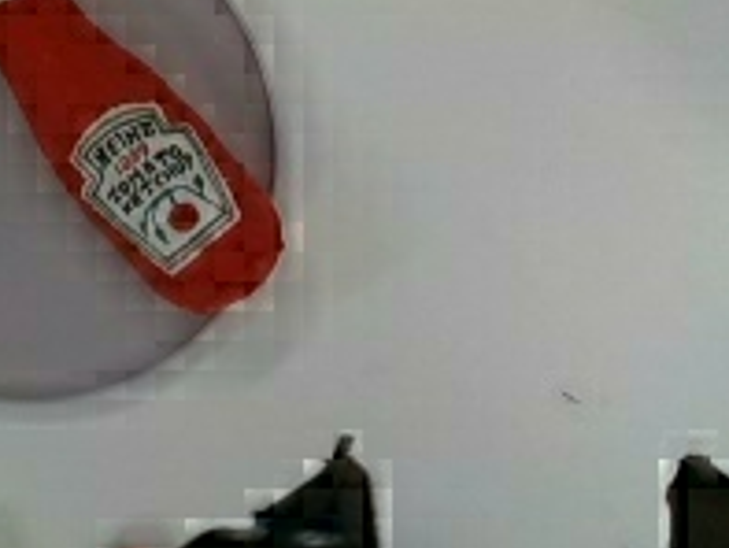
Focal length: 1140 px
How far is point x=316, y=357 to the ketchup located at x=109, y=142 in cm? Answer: 14.9 centimeters.
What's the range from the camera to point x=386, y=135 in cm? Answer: 55.1 centimeters.
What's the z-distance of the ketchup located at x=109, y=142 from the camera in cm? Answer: 45.9 centimeters.
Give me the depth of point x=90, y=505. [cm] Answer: 53.6 centimeters.
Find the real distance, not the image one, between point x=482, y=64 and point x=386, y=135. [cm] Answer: 5.8 centimeters.
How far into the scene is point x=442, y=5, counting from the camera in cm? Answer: 55.6 centimeters.
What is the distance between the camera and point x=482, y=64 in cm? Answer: 55.7 centimeters.
